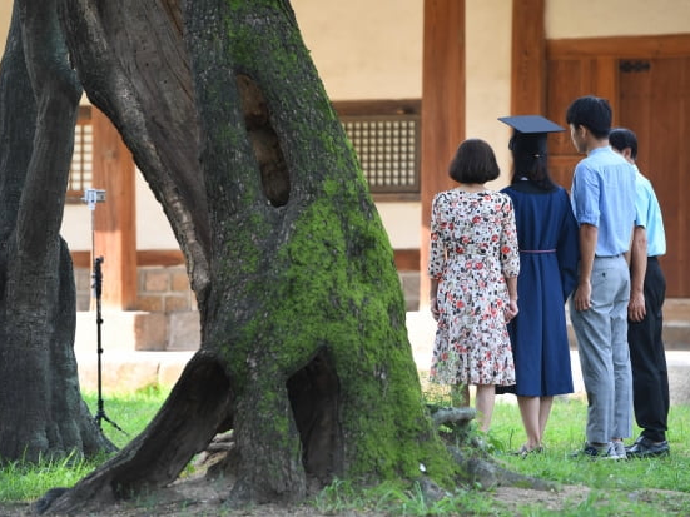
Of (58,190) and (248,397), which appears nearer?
(248,397)

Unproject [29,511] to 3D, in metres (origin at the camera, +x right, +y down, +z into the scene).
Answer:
(-1.18, 0.95, 9.44)

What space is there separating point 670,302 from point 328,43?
4469mm

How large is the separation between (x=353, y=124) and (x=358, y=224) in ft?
52.8

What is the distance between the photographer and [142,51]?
10.5 meters

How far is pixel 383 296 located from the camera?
909cm

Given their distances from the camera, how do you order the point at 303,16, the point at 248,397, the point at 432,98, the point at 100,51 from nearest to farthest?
the point at 248,397 → the point at 100,51 → the point at 432,98 → the point at 303,16

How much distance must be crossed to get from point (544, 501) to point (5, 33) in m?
17.6

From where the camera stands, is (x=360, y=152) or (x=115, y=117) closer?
(x=115, y=117)

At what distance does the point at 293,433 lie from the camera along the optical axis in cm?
858

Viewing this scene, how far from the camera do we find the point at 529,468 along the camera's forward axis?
1072 centimetres

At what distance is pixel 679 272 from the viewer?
2335 cm

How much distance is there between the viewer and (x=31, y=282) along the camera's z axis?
39.7 feet

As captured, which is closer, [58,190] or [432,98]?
[58,190]

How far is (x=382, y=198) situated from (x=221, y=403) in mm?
16169

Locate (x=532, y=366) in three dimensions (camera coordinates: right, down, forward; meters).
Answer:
(0.90, 0.52, 12.06)

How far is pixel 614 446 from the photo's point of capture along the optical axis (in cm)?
1223

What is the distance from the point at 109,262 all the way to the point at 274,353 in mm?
14751

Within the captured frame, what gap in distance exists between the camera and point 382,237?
30.3 feet

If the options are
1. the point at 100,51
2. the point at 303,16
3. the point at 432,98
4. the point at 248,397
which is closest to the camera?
the point at 248,397

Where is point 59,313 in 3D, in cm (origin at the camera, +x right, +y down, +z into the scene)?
(-146, 28, 1285)

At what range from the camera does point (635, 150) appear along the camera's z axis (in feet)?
43.5

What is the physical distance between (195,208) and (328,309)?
1.58 metres
